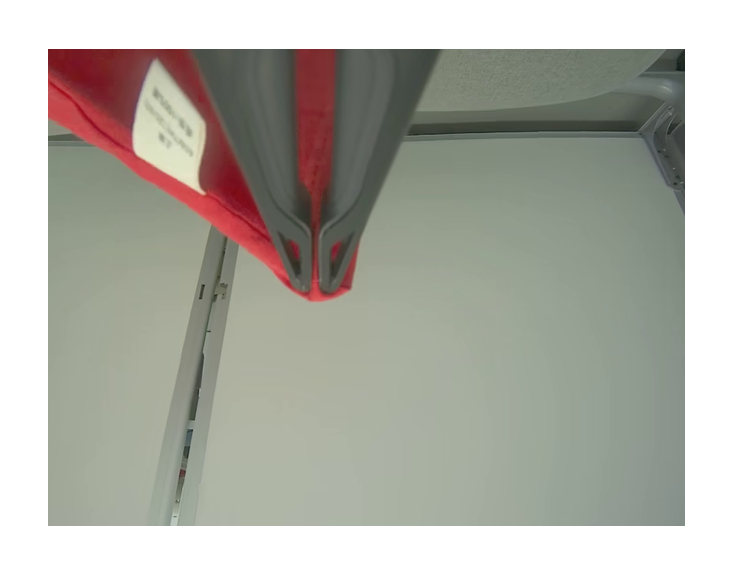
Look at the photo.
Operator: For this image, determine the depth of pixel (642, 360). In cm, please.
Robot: around 64.6 centimetres
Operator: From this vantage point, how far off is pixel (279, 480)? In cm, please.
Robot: around 53.6 centimetres
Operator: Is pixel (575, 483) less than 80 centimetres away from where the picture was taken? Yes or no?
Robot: yes
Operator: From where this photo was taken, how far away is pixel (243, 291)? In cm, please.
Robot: around 67.1 centimetres
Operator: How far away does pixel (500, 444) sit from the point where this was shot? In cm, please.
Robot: around 58.2 centimetres
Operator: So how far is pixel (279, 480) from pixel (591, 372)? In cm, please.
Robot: around 60.2 centimetres
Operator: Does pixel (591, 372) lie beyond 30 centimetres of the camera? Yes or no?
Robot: yes
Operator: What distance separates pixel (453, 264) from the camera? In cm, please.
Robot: around 71.4 centimetres
